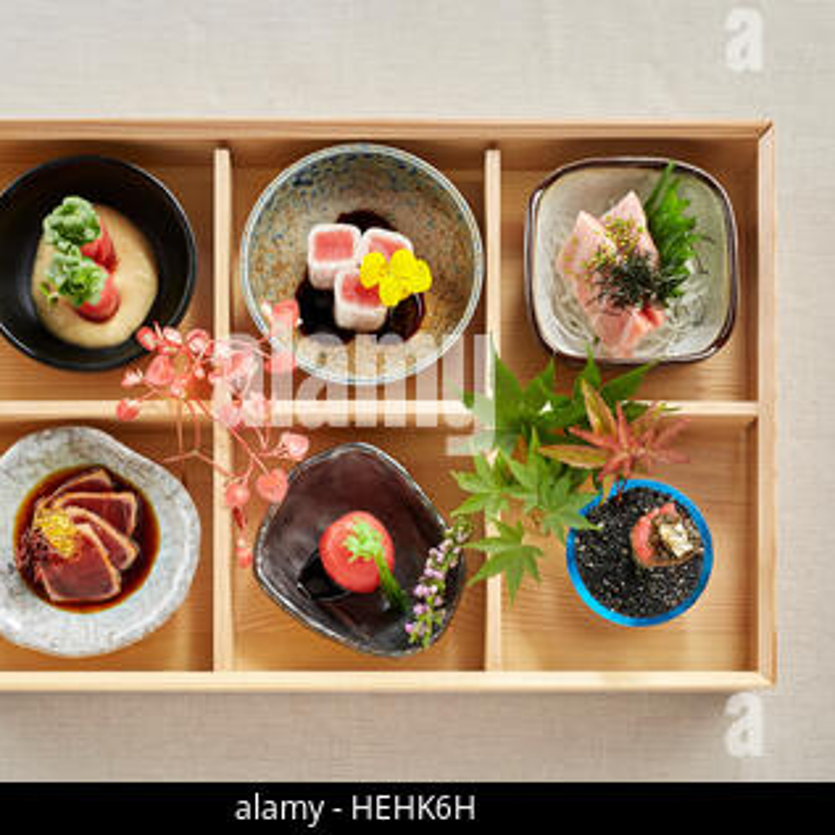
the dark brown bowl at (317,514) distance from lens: 43 centimetres
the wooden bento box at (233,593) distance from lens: 44 centimetres
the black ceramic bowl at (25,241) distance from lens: 43 centimetres
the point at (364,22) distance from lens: 46 centimetres
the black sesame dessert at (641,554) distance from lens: 41 centimetres
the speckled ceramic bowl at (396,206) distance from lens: 44 centimetres
